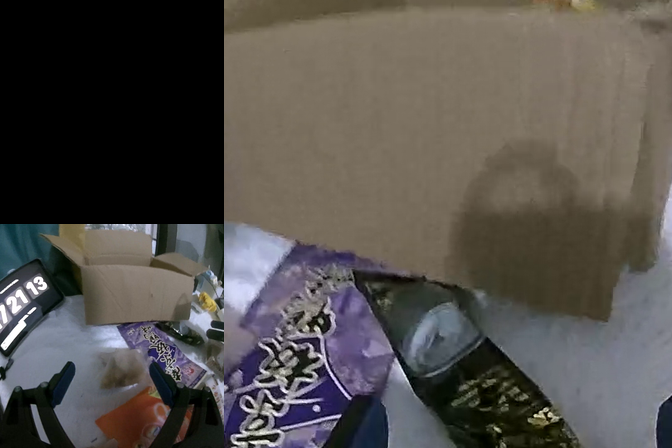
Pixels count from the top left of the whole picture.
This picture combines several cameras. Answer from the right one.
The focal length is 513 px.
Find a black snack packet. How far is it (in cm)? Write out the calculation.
Location: (494, 405)
Endpoints: (445, 426), (520, 369)
Size in pixels = √((520 − 445)² + (426 − 369)²) = 94 px
Real size ≈ 3.3 cm
Depth = focal length × real size ÷ size in pixels = 513 × 3.3 ÷ 94 = 18.0 cm
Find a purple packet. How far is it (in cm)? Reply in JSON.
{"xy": [287, 379], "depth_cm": 20.2}
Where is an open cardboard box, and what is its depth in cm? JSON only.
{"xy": [430, 140], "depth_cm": 19.0}
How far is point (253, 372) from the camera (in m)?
0.208
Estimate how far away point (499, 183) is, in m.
0.189
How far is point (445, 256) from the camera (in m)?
0.213
